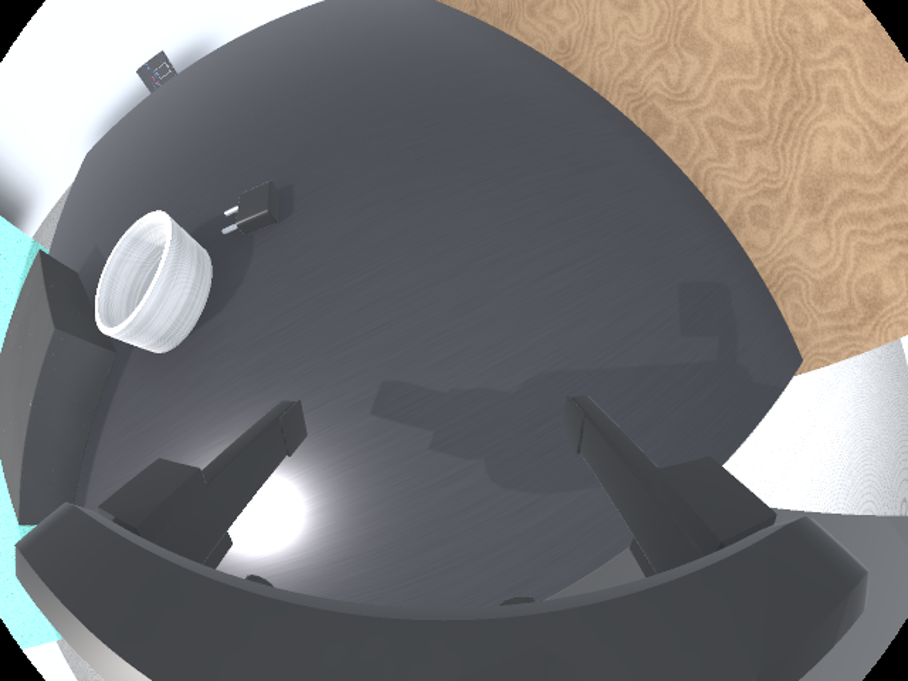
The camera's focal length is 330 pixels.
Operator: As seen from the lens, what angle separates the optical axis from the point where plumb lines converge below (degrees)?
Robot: ~17 degrees
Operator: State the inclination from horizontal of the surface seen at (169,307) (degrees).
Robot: ~89 degrees
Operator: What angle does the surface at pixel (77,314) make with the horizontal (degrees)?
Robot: ~90 degrees
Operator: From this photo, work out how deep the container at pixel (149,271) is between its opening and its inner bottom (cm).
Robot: ~4.3 cm
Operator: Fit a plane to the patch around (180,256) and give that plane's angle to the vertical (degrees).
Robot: ~1 degree
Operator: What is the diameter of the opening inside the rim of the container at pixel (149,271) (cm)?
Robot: ~8.7 cm
